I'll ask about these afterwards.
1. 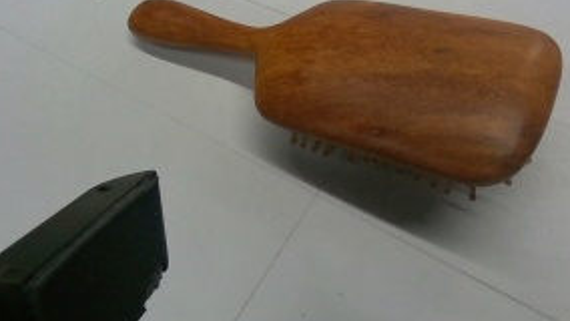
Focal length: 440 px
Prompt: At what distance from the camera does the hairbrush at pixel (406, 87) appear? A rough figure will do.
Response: 174 mm

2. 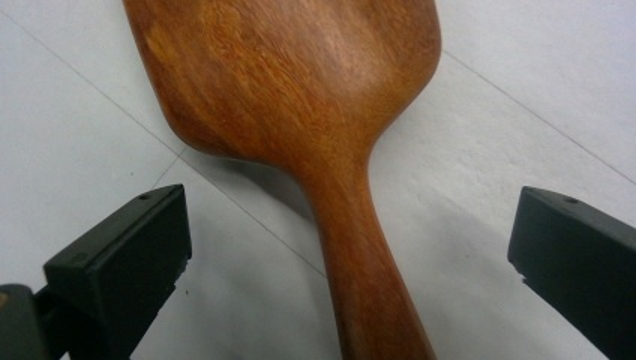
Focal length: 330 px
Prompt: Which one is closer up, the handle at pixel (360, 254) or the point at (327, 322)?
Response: the handle at pixel (360, 254)

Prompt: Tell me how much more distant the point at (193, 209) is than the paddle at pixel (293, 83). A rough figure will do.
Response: 39 mm

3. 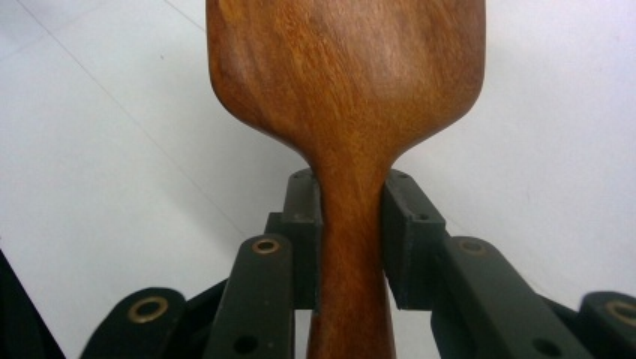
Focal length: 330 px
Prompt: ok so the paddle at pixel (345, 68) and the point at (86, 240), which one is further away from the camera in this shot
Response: the point at (86, 240)

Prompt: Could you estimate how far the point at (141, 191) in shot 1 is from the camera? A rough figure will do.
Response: 85 mm

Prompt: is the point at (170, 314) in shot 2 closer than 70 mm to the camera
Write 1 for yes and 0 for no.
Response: 0

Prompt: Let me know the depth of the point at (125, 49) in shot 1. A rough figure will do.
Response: 284 mm

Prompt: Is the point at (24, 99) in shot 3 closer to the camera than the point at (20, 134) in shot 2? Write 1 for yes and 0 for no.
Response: 0

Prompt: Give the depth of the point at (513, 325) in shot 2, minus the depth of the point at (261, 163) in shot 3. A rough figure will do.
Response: -104 mm

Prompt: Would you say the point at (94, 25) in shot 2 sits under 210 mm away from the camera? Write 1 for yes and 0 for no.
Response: 1

